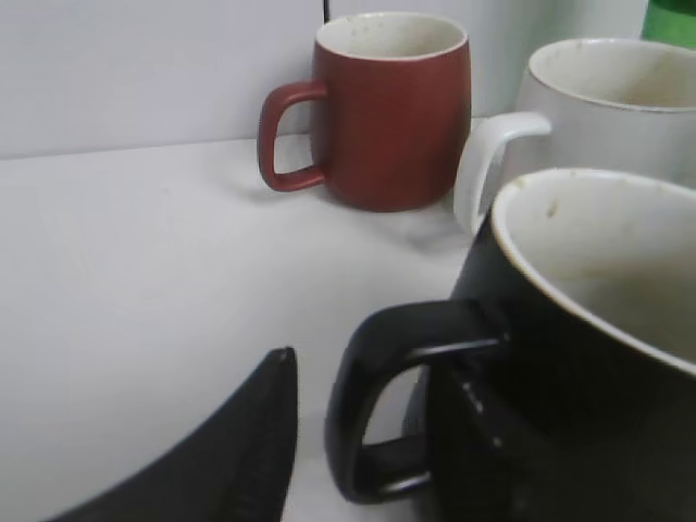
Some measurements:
- distance from camera to the cup at (566, 360)?
A: 9.7cm B: 14.8cm C: 6.4cm D: 4.2cm
- A: 9.7cm
- distance from camera to pixel (535, 223)?
A: 14.6cm B: 28.5cm
- A: 14.6cm
- distance from camera to pixel (39, 140)?
A: 73.6cm B: 34.7cm
- B: 34.7cm
- distance from camera to pixel (437, 422)?
A: 15.7cm B: 10.4cm
- B: 10.4cm
